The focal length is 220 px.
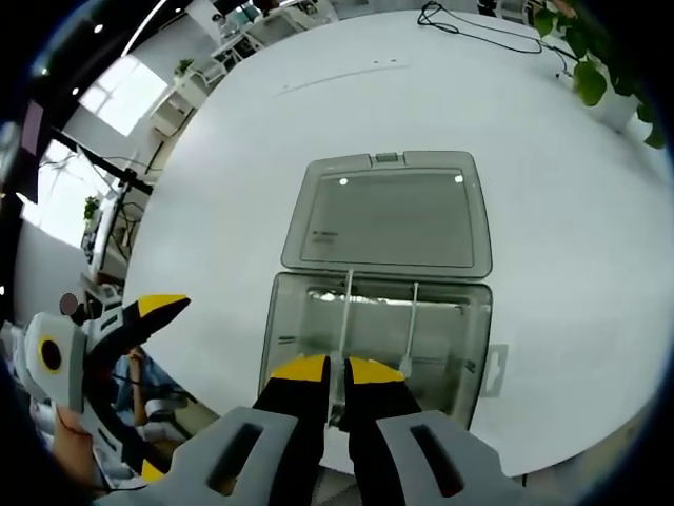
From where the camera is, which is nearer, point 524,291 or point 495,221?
point 524,291

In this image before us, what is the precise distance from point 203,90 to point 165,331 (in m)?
3.730

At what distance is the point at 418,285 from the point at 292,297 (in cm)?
10.3

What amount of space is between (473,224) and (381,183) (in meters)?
0.086

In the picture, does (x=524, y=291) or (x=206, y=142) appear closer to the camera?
(x=524, y=291)

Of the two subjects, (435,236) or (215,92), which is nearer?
(435,236)

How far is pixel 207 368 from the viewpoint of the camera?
0.748ft

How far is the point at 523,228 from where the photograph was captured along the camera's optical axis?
150 millimetres

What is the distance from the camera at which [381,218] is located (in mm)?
176

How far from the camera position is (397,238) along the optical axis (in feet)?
0.541

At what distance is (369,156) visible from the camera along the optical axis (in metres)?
0.191

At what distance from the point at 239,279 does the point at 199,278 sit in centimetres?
8.8

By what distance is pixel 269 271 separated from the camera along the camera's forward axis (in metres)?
0.232

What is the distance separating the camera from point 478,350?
0.117 metres

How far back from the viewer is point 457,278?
127mm

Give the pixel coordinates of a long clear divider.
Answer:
(344, 317)

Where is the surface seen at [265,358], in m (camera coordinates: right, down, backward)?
(-0.056, 0.079, -0.155)

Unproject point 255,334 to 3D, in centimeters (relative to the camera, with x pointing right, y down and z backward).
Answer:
(-8.8, 8.1, -21.6)
